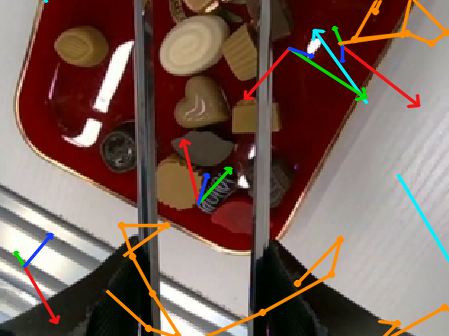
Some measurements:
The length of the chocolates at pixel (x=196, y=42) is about 3.8 cm.
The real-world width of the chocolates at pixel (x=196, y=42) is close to 2.6 cm.
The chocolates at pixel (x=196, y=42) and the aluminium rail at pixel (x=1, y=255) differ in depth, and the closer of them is the chocolates.
